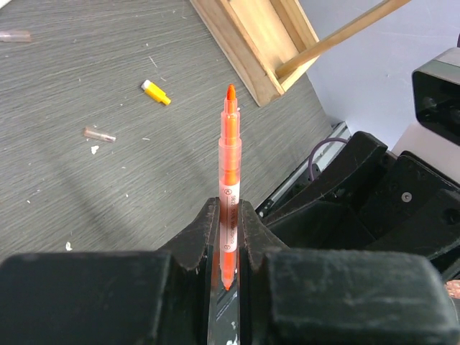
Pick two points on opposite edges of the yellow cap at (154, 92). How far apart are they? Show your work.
Physical span ≈ 4.1 cm
Edge pixels: (143, 83), (169, 103)
Span in pixels = √((169 - 143)² + (103 - 83)²) = 33 px
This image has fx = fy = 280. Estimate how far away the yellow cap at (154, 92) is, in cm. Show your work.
Distance = focal length × physical span / span in pixels = 280 × 4.1 / 33 = 34.8 cm
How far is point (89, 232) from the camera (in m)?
0.294
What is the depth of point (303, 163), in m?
0.568
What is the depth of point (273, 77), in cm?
47.2
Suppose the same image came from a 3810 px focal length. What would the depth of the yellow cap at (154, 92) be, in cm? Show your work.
Distance = focal length × physical span / span in pixels = 3810 × 4.1 / 33 = 473.4 cm
